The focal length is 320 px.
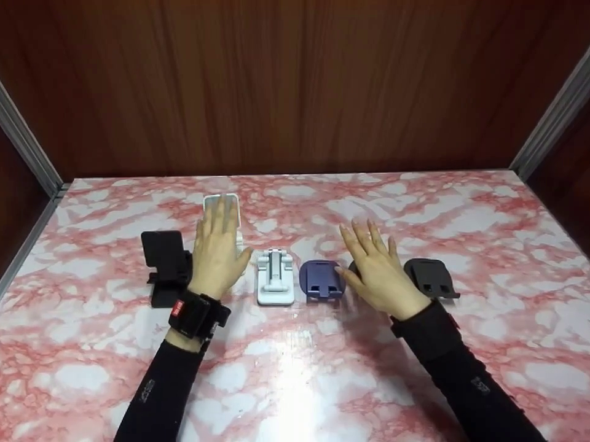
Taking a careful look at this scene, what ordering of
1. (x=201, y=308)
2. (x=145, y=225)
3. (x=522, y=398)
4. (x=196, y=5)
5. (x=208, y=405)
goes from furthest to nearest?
1. (x=145, y=225)
2. (x=196, y=5)
3. (x=522, y=398)
4. (x=208, y=405)
5. (x=201, y=308)

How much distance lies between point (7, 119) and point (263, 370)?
728mm

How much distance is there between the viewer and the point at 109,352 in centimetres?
49.0

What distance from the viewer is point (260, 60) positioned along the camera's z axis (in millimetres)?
637

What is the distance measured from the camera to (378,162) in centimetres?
84.2

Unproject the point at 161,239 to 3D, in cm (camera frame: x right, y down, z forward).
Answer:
(-22.4, 3.2, 52.1)

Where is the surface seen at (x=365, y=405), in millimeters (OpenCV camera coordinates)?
(99, 263, 476)

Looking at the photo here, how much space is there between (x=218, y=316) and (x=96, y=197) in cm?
51.8

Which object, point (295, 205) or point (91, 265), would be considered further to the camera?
point (295, 205)

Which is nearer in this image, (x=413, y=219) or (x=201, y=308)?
(x=201, y=308)

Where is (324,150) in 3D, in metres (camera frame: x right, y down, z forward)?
(0.070, -0.171, 0.805)

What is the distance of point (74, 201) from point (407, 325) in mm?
748

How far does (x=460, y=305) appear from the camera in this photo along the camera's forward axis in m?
0.600

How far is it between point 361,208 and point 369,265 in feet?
0.949

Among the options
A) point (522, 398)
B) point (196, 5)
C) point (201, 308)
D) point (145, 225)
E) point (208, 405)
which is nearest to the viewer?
point (201, 308)

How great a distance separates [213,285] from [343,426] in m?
0.265

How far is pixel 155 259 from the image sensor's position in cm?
53.1

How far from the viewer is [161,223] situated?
688 mm

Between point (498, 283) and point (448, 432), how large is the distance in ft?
0.958

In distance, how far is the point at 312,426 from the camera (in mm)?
452

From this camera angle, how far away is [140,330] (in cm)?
52.1

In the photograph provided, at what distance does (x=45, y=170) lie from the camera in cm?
73.2

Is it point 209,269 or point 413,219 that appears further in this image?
point 413,219
